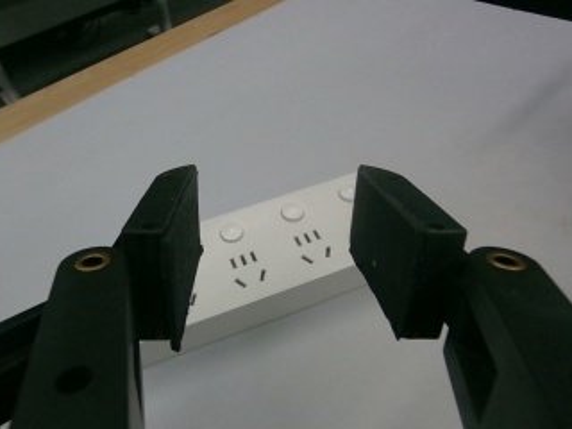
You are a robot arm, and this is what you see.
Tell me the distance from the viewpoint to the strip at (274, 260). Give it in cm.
23.6
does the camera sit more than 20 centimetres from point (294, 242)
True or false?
True.
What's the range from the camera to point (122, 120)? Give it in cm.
37.8
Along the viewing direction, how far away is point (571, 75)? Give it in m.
0.413
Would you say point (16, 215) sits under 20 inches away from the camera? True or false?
True.
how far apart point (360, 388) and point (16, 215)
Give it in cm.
29.0
